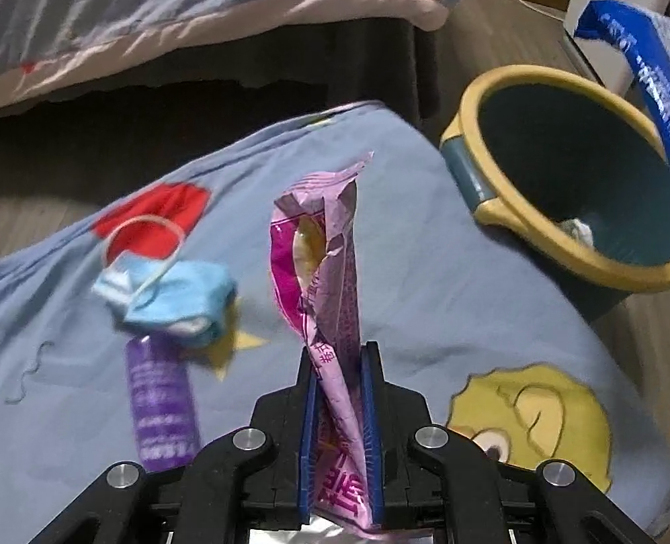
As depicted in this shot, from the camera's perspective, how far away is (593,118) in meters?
0.37

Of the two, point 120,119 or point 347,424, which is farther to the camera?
point 120,119

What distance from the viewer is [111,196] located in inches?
23.45

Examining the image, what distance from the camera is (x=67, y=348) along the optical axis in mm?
234

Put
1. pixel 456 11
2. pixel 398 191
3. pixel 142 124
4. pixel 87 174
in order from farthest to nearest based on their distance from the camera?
pixel 456 11, pixel 142 124, pixel 87 174, pixel 398 191

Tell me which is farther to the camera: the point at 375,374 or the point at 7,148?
the point at 7,148

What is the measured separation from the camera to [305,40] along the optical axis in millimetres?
441

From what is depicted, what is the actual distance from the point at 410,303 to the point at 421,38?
376 millimetres

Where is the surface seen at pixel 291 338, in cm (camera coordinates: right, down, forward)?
(-2.6, 4.0, 24.7)

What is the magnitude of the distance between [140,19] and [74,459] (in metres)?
0.45

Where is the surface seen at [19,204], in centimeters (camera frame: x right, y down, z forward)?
(-57.9, -11.8, 59.0)

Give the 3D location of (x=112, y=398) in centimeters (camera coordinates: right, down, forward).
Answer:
(-13.9, 8.0, 22.3)

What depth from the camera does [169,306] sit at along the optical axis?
0.735ft

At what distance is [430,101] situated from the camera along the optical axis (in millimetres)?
536

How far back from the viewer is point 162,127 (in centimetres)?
67.1

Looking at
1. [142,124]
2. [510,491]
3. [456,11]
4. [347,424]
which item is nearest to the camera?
[510,491]

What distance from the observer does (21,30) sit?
387mm

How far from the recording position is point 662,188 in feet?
1.07

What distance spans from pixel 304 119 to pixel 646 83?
272 mm

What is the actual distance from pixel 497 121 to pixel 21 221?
0.75 metres

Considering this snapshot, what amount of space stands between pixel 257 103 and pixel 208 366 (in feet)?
1.93

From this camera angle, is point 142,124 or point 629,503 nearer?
point 629,503

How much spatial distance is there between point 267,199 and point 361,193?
0.226 ft
